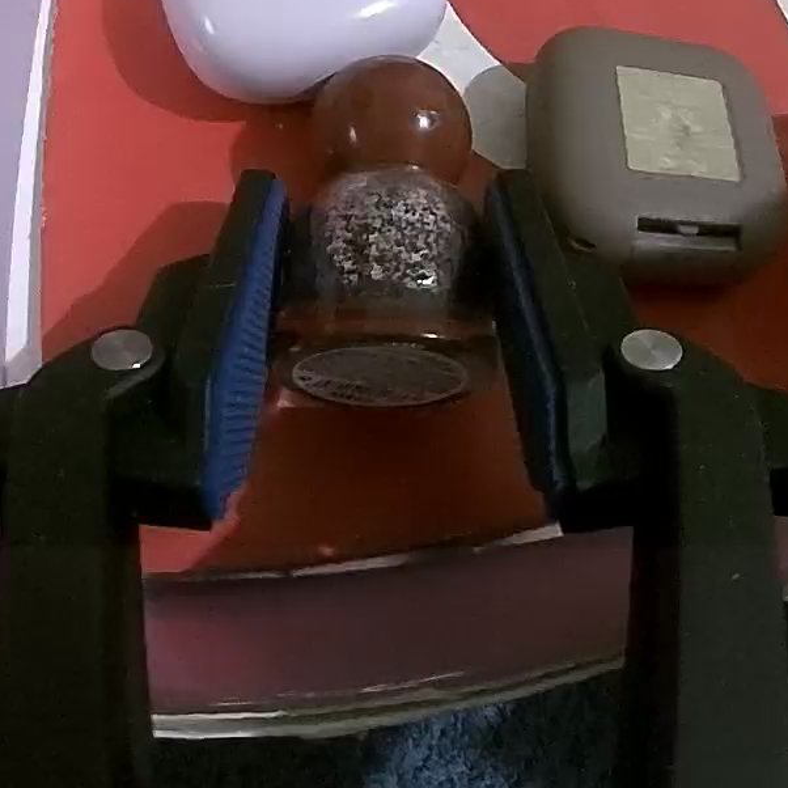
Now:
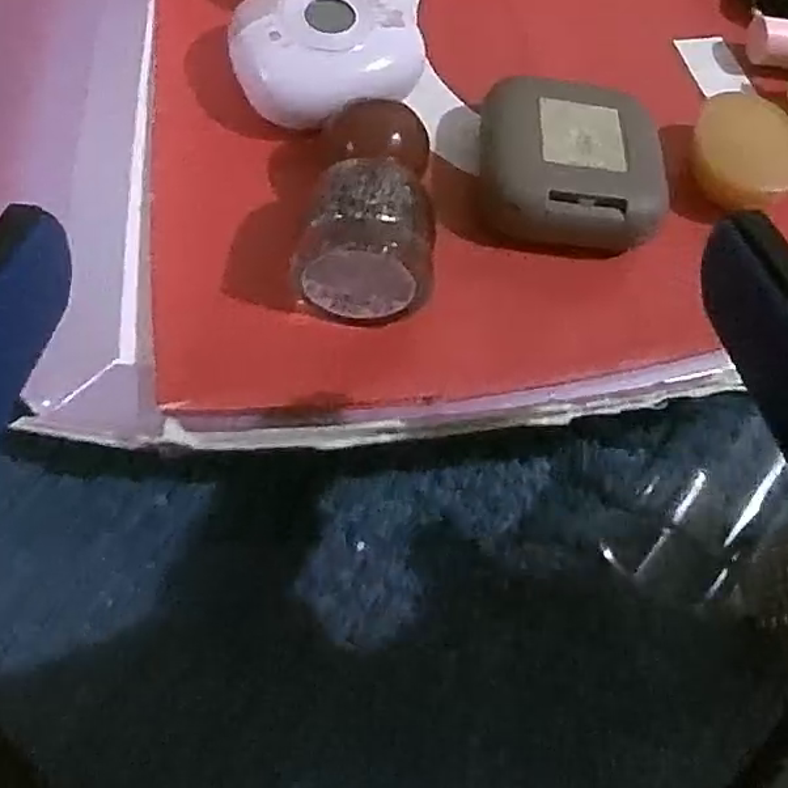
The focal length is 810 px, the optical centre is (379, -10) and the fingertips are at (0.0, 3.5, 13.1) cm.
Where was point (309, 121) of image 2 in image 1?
[279, 91]
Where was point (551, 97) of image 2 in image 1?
[630, 64]
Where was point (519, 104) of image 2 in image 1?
[586, 73]
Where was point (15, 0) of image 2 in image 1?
out of view
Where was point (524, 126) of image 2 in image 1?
[597, 110]
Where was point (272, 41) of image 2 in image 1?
out of view
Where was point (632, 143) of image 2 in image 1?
[742, 135]
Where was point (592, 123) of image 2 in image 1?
[688, 104]
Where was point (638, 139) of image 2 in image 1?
[747, 129]
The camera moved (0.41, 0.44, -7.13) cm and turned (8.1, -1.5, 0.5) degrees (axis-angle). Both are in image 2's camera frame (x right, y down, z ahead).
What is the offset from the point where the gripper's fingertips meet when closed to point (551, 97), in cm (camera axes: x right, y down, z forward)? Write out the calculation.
In image 1: (630, 64)
Lens distortion: small
Without the rotation = (630, 64) rotated by (-8.1, 1.5, -0.5) degrees = (661, 181)
Parallax in x = 661 - 551 = 110 px
Pixels from centre = 661 - 379 = 282 px
Depth = (focal length * move right - pixels from centre * move ahead) / parallax = (810 * 0.41 - 282 * (-7.13)) / 110 = (332.1 - (-2010.66)) / 110 = 2342.76 / 110 = 21.3 cm
Right of the camera = (x - centre x) * depth / focal length = (551 - 379) * 21.3 / 810 = 4.5 cm
Down from the camera = (y - centre y) * depth / focal length = (97 - (-10)) * 21.3 / 810 = 2.8 cm
Offset = (right, down, depth) - fingertips = (4.5, 2.8, 21.3) - (0.0, 3.5, 13.1) = (4.5, -0.7, 8.2) cm
Between the fingers? no
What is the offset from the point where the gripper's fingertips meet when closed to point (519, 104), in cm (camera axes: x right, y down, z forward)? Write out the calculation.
In image 1: (586, 73)
Lens distortion: small
Without the rotation = (586, 73) rotated by (-8.1, 1.5, -0.5) degrees = (616, 190)
Parallax in x = 616 - 519 = 97 px
Pixels from centre = 616 - 379 = 237 px
Depth = (focal length * move right - pixels from centre * move ahead) / parallax = (810 * 0.41 - 237 * (-7.13)) / 97 = (332.1 - (-1689.81)) / 97 = 2021.91 / 97 = 20.8 cm
Right of the camera = (x - centre x) * depth / focal length = (519 - 379) * 20.8 / 810 = 3.6 cm
Down from the camera = (y - centre y) * depth / focal length = (104 - (-10)) * 20.8 / 810 = 2.9 cm
Offset = (right, down, depth) - fingertips = (3.6, 2.9, 20.8) - (0.0, 3.5, 13.1) = (3.6, -0.6, 7.7) cm
Between the fingers? no
